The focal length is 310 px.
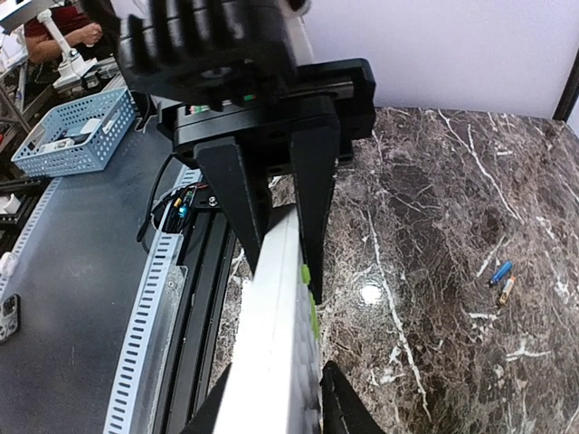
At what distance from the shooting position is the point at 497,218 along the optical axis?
37.8cm

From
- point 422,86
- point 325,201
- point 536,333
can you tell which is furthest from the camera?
point 422,86

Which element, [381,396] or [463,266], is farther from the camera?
[463,266]

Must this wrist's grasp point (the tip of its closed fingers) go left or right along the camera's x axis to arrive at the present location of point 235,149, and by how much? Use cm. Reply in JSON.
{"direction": "left", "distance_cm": 1.9}

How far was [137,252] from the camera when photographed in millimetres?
428

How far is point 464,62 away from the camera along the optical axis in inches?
19.58

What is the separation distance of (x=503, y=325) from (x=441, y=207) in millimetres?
187

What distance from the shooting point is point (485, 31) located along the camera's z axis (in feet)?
1.423

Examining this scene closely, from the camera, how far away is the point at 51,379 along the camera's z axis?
0.313 meters

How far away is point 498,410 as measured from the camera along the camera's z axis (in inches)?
9.23

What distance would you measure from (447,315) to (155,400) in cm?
35.4

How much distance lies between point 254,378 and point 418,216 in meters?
0.391

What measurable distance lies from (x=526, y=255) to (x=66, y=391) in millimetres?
655

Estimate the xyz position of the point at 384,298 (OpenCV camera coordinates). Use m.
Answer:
(0.121, 0.095, 0.341)

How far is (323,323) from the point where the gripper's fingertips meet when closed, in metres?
0.255

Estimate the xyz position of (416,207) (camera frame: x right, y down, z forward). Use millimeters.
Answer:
(192, -14, 411)

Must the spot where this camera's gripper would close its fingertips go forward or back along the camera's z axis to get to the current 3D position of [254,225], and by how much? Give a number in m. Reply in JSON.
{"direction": "forward", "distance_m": 0.035}

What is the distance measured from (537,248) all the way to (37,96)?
13.466ft

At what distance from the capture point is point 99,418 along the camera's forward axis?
28.1 cm

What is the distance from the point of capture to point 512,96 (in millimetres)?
530

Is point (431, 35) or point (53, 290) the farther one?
point (431, 35)

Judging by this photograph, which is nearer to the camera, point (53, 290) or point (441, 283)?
point (441, 283)

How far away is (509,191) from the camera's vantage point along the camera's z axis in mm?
401

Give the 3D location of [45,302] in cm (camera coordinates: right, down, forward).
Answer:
(-38.4, 13.8, 39.2)

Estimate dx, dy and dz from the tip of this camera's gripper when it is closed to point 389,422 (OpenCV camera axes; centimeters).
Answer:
(2.4, -0.5, -3.6)

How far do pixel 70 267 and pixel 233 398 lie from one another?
50.0 centimetres

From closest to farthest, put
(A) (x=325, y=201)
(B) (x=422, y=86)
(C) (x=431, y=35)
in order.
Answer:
1. (A) (x=325, y=201)
2. (C) (x=431, y=35)
3. (B) (x=422, y=86)
